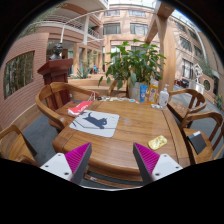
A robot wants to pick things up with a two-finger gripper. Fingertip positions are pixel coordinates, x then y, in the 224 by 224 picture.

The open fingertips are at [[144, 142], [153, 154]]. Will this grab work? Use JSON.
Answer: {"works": false, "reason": "slips"}

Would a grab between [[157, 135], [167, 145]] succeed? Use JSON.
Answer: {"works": true}

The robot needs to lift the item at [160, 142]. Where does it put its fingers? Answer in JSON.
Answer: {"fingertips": [[153, 138], [162, 148]]}

